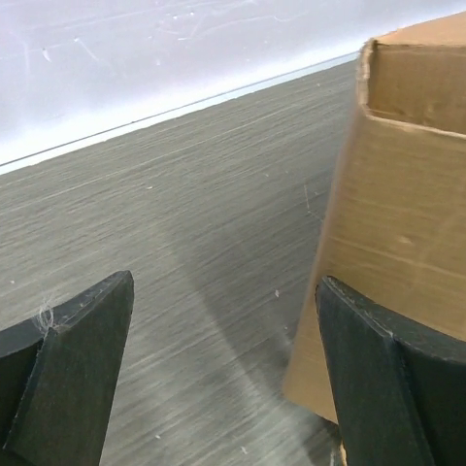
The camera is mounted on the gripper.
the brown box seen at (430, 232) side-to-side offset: 6.5 centimeters to the right.
